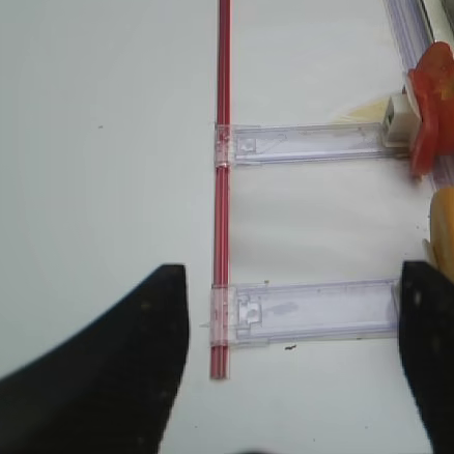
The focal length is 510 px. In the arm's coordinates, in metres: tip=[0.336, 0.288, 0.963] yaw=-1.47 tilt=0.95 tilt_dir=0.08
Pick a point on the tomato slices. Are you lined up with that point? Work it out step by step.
Tomato slices: pixel (438, 110)
Where the gripper would land if lowered vertically: (283, 426)
Error right in the picture ≈ 0.111 m
Error up in the picture ≈ 0.197 m
Picture right, in the arm's axes = (cos(yaw), sin(yaw)) = (cos(-1.47), sin(-1.47)) = (0.101, -0.995)
Picture up, in the arm's axes = (-sin(yaw), cos(yaw)) = (0.995, 0.101)
Move = error right · picture right + error up · picture up = 0.111 · (0.101, -0.995) + 0.197 · (0.995, 0.101) = (0.207, -0.091) m
New position = tip + move = (0.336, 0.288) + (0.207, -0.091) = (0.543, 0.197) m
Distance to move = √(0.207² + (-0.091)²) = 0.226 m
Lined up (within 0.02 m)? 0.226 ≥ 0.02, so no
